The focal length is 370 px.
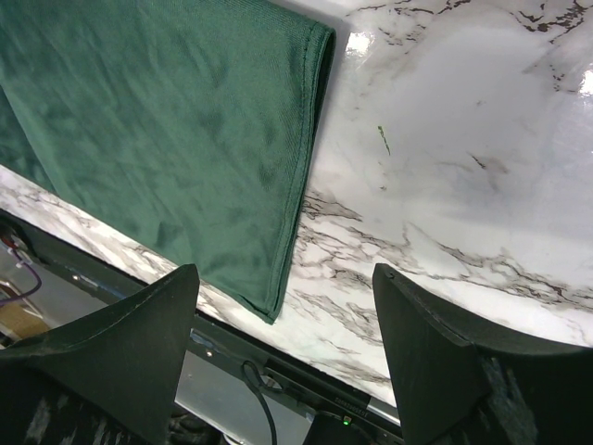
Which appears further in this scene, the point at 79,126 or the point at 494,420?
the point at 79,126

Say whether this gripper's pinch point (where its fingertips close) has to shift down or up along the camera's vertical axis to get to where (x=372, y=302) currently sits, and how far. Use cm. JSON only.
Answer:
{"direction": "down", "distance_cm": 3.0}

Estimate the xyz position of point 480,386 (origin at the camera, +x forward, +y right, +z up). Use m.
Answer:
(0.061, 0.031, -0.028)

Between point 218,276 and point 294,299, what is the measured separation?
7.0 centimetres

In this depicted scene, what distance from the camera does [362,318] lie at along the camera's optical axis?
0.817 ft

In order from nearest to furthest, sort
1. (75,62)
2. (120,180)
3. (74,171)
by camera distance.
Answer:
(75,62), (120,180), (74,171)

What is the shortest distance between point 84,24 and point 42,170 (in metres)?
0.20

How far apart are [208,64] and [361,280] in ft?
0.47

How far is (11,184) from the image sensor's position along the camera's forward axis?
0.41 metres

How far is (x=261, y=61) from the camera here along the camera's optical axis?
0.502ft

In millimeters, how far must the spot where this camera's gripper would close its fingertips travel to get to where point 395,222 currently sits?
64

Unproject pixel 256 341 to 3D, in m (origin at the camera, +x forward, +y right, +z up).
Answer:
(0.370, -0.044, -0.119)

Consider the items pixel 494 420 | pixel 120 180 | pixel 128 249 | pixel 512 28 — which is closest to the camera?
pixel 494 420

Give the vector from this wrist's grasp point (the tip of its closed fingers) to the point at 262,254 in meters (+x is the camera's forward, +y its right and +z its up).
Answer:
(0.097, -0.019, -0.001)

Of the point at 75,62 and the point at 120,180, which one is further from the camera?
the point at 120,180

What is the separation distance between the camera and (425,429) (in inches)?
3.52

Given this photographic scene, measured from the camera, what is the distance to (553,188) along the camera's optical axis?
131 mm

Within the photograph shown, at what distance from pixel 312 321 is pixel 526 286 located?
0.16 m

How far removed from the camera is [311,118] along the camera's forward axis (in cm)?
15.9

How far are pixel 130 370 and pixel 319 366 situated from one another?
0.27 meters

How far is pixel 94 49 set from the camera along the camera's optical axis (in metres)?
0.19

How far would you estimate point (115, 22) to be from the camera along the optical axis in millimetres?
175

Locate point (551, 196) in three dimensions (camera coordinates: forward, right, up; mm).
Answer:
(134, 94, 11)

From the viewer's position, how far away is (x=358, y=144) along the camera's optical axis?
158mm

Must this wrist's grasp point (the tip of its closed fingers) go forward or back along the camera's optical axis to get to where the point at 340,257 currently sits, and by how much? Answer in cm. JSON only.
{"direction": "forward", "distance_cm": 6.7}

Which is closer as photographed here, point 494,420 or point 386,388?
point 494,420

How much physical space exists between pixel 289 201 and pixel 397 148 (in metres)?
0.07
